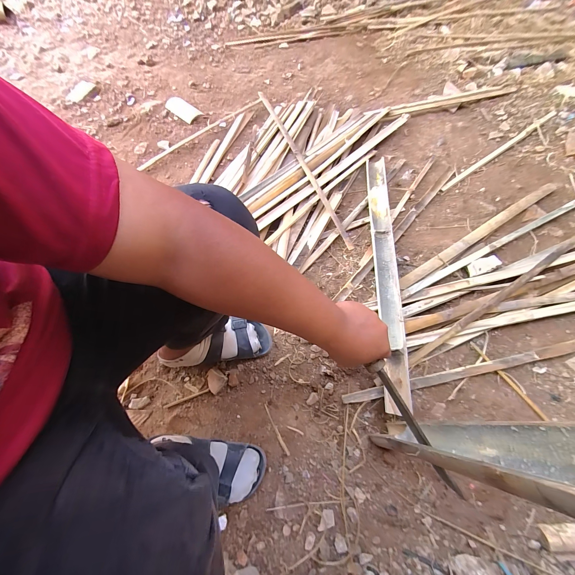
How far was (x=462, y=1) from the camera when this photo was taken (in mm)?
1345

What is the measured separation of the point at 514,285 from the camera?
0.666m

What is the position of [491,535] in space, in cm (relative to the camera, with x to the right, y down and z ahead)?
(39.4, 47.8, 48.0)

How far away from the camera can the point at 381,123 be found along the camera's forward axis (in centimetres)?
98.1

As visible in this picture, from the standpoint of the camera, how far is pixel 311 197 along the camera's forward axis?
805 mm

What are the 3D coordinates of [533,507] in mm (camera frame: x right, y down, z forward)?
(498, 445, 504)

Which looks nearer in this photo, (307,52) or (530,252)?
(530,252)

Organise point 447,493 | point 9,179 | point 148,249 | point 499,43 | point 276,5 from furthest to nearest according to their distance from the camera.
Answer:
point 276,5, point 499,43, point 447,493, point 148,249, point 9,179

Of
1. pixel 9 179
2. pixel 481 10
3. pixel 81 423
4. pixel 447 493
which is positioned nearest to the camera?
pixel 9 179

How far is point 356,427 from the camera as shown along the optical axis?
1.875 ft

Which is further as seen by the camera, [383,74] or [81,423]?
[383,74]

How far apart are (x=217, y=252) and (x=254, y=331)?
0.439 metres

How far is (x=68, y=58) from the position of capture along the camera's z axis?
138.7cm

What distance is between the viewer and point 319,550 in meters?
0.481

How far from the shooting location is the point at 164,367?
639mm

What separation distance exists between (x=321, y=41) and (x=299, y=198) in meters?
1.212

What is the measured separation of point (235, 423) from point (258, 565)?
0.251m

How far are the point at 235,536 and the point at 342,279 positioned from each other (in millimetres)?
631

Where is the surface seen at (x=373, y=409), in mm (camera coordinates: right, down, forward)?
(202, 286, 584)

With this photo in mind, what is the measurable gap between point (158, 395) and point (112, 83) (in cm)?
151.1

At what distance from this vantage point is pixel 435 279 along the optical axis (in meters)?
0.702

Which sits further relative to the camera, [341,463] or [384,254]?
[384,254]

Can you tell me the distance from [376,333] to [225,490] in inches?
17.06
